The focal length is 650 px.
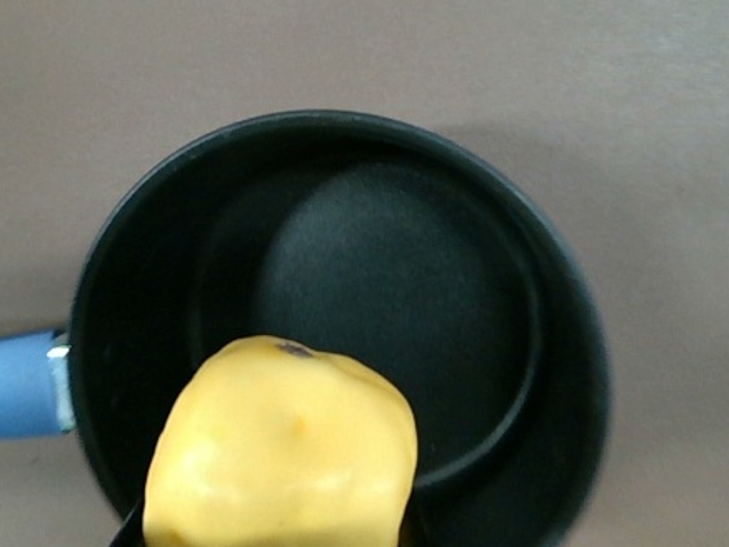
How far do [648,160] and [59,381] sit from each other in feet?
0.786

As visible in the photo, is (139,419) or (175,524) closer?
(175,524)

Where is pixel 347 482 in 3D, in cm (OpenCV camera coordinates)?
(-0.4, 4.4, 13.5)

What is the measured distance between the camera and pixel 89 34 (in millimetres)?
275

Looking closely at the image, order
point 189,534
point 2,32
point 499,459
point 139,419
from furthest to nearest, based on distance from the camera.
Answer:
1. point 2,32
2. point 499,459
3. point 139,419
4. point 189,534

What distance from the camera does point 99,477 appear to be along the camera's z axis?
205 mm

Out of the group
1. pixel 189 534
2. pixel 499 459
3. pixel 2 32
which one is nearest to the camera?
pixel 189 534

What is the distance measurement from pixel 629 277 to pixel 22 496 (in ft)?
0.979

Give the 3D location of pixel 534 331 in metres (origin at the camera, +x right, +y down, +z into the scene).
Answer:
(0.064, 0.022, 0.250)

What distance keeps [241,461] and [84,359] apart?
97mm

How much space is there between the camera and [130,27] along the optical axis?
0.272 m

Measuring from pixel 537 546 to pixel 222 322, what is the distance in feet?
0.470

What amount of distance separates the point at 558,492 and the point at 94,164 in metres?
0.230

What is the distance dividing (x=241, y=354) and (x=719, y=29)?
214mm

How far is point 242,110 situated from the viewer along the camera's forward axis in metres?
0.271

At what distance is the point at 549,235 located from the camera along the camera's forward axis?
228 mm

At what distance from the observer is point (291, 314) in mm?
264

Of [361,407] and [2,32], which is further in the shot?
[2,32]

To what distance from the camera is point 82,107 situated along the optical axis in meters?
0.280

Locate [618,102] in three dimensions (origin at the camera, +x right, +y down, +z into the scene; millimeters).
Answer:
(96, -65, 251)

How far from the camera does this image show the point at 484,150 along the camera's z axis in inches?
10.22

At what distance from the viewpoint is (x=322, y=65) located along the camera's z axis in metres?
0.265

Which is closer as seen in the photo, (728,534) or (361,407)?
(361,407)
